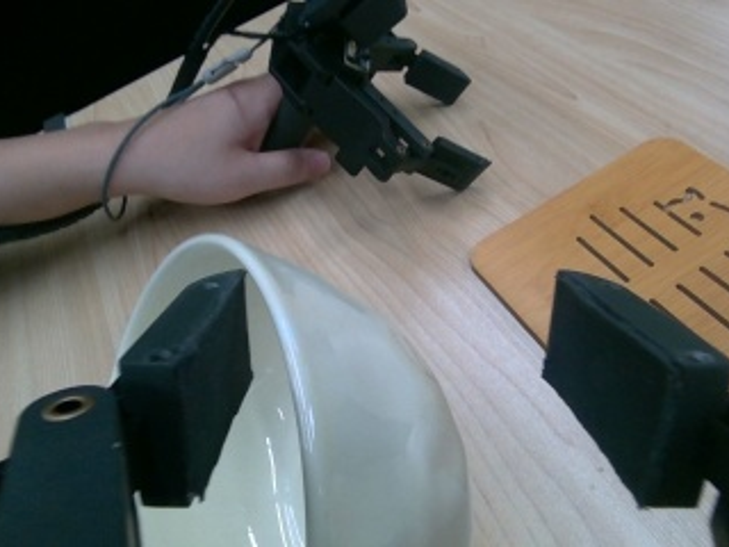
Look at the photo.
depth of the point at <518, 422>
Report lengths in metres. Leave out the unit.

0.22

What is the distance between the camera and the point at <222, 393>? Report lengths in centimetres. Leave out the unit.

8

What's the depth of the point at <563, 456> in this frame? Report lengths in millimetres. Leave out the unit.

206

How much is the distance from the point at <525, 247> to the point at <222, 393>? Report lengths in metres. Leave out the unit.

0.21

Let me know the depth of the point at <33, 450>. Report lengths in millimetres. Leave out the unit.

58

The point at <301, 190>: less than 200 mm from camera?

no

